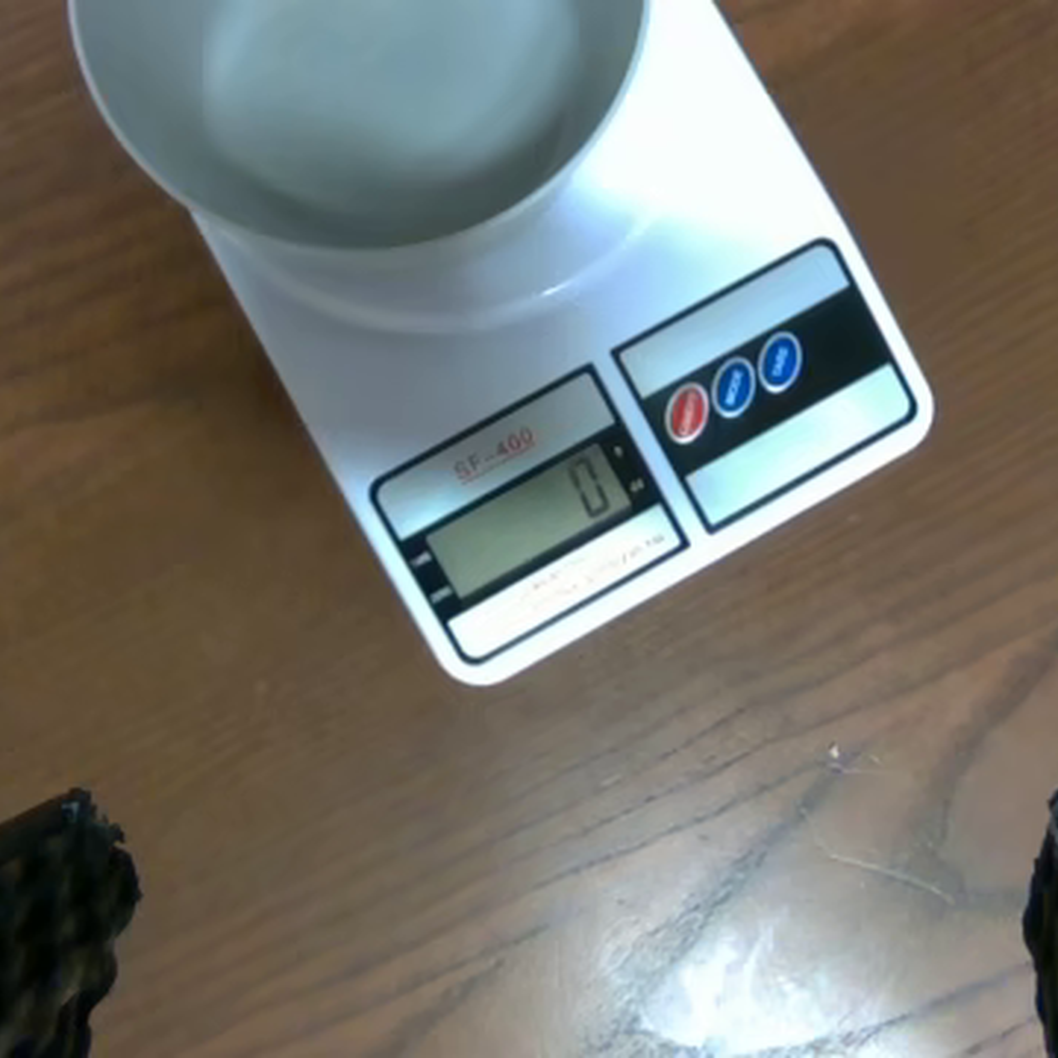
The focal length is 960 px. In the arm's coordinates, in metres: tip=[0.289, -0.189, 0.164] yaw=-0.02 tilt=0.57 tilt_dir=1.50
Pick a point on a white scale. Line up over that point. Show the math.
White scale: at (589, 395)
Where the gripper would land: (563, 720)
Gap right in the picture ≈ 0.005 m
Gap up in the picture ≈ 0.086 m
Picture right, in the arm's axes = (cos(yaw), sin(yaw)) = (cos(-0.02), sin(-0.02)) = (1.000, -0.020)
Picture up, in the arm's axes = (-sin(yaw), cos(yaw)) = (0.020, 1.000)
Move = gap right · picture right + gap up · picture up = 0.005 · (1.000, -0.020) + 0.086 · (0.020, 1.000) = (0.007, 0.086) m
New position = tip + move = (0.289, -0.189) + (0.007, 0.086) = (0.296, -0.103) m
Distance to move = √(0.007² + 0.086²) = 0.086 m
Lined up before moving (within 0.02 m)? 0.086 ≥ 0.02, so no
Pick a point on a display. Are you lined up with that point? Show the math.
Display: at (568, 498)
Where the gripper would land: (563, 720)
Gap right in the picture ≈ 0.001 m
Gap up in the picture ≈ 0.059 m
Picture right, in the arm's axes = (cos(yaw), sin(yaw)) = (cos(-0.02), sin(-0.02)) = (1.000, -0.020)
Picture up, in the arm's axes = (-sin(yaw), cos(yaw)) = (0.020, 1.000)
Move = gap right · picture right + gap up · picture up = 0.001 · (1.000, -0.020) + 0.059 · (0.020, 1.000) = (0.002, 0.059) m
New position = tip + move = (0.289, -0.189) + (0.002, 0.059) = (0.291, -0.130) m
Distance to move = √(0.002² + 0.059²) = 0.059 m
Lined up (within 0.02 m)? 0.059 ≥ 0.02, so no
